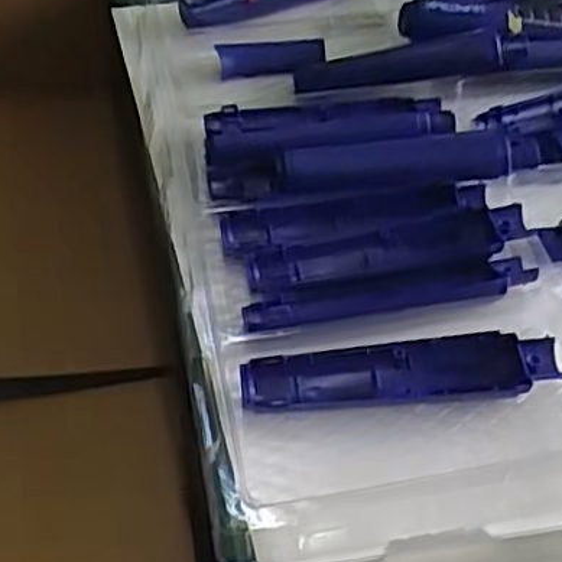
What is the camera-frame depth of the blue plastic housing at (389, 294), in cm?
50.3
